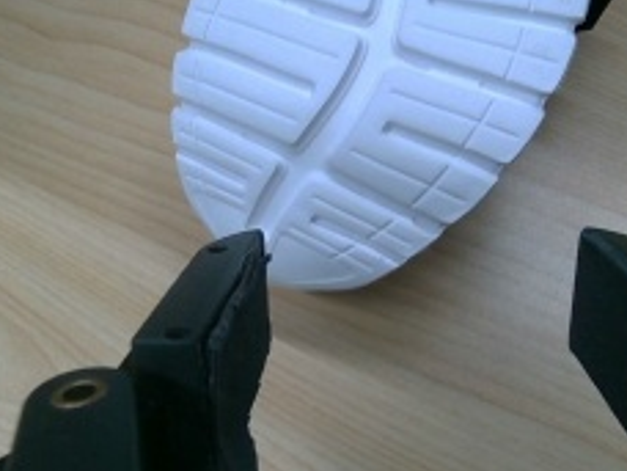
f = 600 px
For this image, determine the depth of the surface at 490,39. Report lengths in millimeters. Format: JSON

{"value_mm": 137}

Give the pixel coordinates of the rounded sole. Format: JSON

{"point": [386, 64]}

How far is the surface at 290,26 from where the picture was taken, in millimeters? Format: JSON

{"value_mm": 153}

